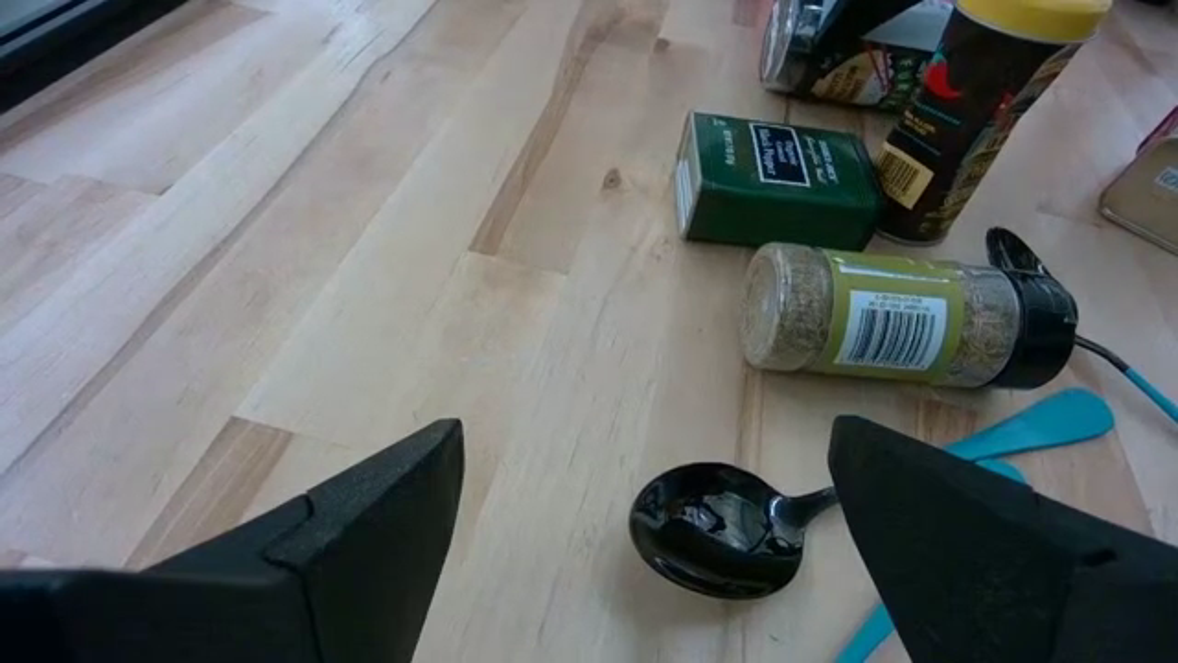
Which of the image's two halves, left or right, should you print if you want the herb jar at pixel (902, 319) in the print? right
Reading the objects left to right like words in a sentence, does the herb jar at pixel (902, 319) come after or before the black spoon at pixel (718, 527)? after
